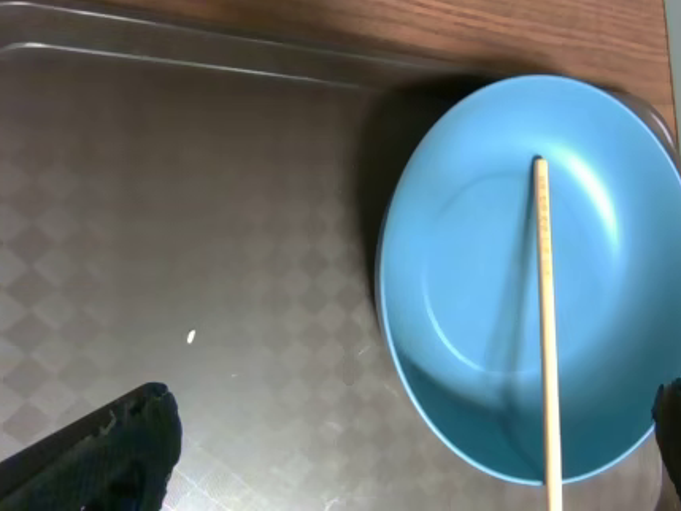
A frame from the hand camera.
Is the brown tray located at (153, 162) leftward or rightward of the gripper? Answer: With the gripper as reference, the brown tray sits to the left.
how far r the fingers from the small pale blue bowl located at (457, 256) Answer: The separation between the fingertips and the small pale blue bowl located at (457, 256) measures 19.2 centimetres.
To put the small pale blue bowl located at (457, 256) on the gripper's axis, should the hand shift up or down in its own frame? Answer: For pointing at the small pale blue bowl located at (457, 256), the required vertical shift in the gripper's own frame is down.
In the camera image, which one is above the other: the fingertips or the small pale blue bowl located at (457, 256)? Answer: The small pale blue bowl located at (457, 256) appears above the fingertips in the camera image.
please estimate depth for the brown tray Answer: Relative to the camera, the brown tray sits at a depth of 22.8 centimetres.
